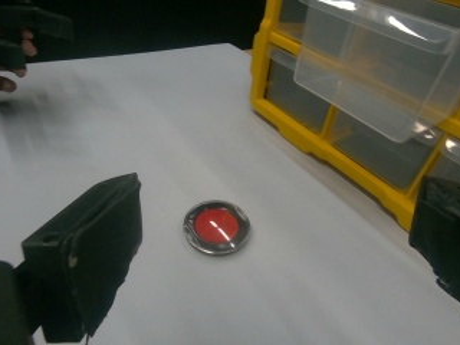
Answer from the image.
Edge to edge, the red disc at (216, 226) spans 39 mm.
